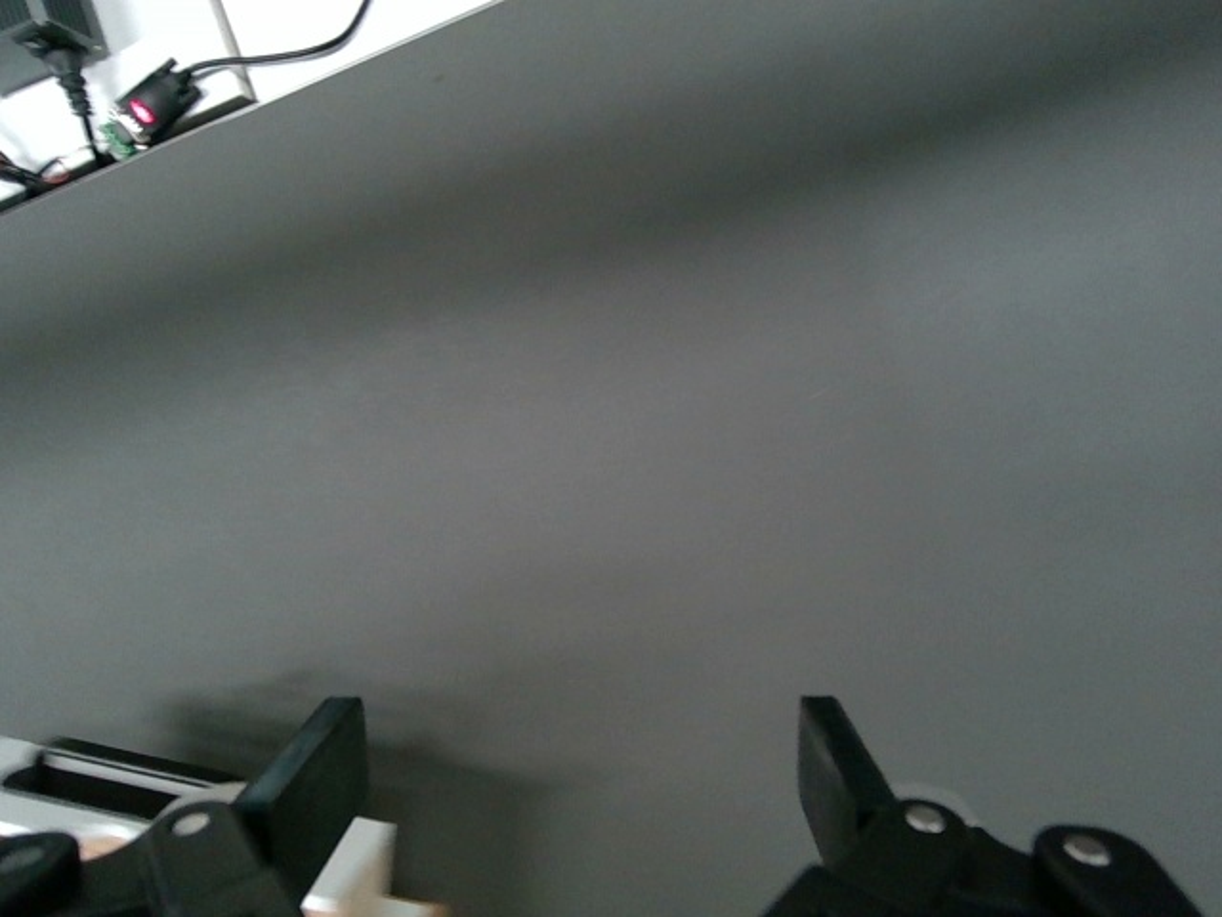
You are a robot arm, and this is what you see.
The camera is 55.0 centimeters above the work surface.
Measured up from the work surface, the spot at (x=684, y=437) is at 0.0 centimeters.
